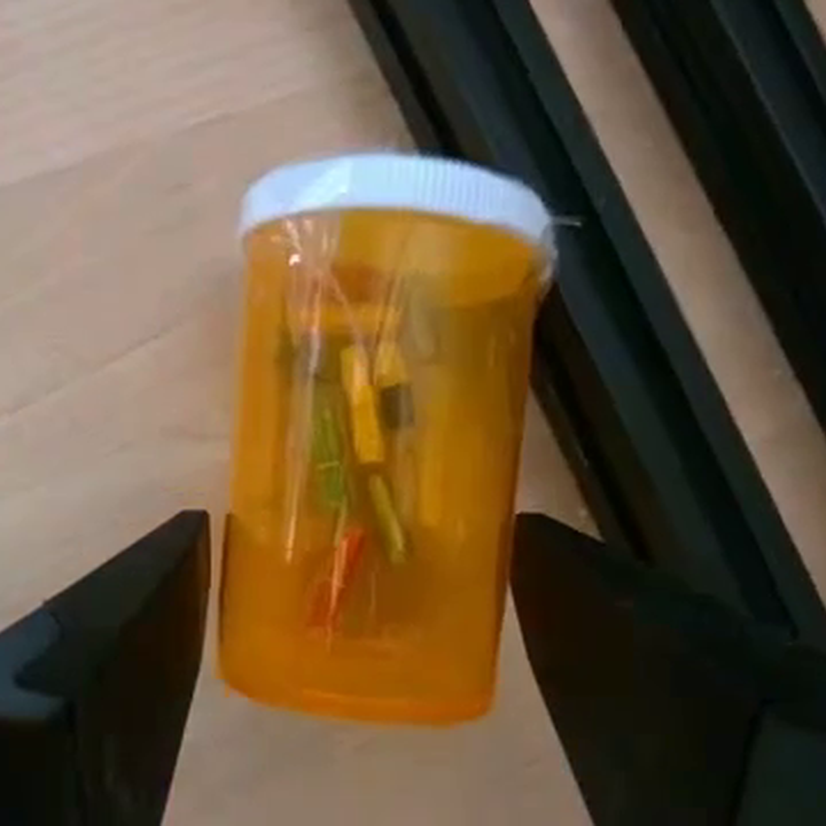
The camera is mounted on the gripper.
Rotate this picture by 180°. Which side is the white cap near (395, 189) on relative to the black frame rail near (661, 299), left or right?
Right
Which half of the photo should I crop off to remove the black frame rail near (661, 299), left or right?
Right
